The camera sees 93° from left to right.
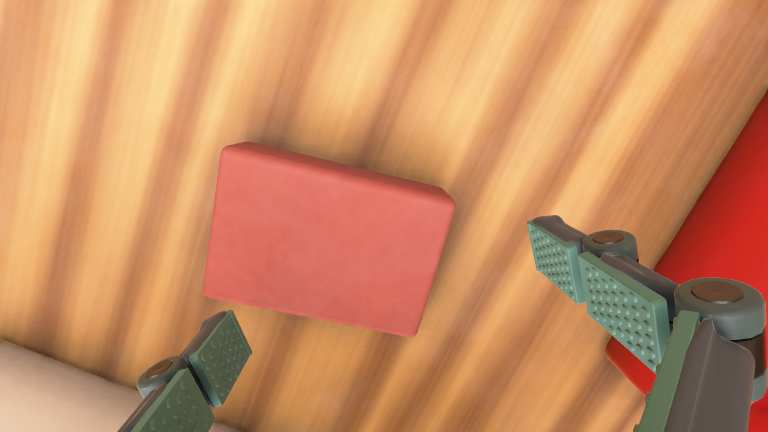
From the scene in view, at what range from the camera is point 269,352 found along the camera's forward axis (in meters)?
0.27

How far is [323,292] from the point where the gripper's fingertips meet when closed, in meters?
0.06

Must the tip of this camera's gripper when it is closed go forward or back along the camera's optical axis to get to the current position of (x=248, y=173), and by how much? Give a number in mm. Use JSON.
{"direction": "forward", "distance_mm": 24}

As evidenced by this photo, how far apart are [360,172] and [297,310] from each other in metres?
0.09

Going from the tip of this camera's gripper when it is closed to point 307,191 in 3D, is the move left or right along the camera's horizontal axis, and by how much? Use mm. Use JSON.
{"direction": "left", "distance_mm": 41}

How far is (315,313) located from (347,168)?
0.09m

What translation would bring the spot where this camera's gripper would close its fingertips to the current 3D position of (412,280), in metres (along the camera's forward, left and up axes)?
(0.043, -0.017, -0.004)

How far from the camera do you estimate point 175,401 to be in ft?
0.40

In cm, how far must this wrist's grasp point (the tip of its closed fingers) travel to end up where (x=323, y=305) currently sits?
6.0

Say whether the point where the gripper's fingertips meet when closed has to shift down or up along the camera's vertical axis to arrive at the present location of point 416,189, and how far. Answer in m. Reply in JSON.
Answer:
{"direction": "up", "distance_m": 0.048}

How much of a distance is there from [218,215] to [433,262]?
12.1 cm

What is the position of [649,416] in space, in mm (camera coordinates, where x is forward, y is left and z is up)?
(65, -47, -35)

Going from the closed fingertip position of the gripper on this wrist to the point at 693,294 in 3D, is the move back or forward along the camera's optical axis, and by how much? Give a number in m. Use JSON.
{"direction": "back", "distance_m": 0.081}

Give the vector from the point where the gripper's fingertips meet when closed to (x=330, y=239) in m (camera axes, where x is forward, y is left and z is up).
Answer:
(0.035, 0.030, 0.021)

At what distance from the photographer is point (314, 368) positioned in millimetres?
272

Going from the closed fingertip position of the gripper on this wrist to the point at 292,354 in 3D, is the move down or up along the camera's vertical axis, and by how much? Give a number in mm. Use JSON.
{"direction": "down", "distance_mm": 67}

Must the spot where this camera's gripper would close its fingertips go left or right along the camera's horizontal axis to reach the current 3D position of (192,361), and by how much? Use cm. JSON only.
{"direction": "left", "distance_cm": 7.2}

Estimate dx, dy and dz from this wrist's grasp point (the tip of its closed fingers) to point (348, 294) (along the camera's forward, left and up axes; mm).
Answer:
(44, 20, -12)

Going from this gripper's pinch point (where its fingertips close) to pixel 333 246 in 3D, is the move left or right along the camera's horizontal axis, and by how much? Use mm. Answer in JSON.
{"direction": "left", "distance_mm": 28}

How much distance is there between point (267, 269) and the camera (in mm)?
207
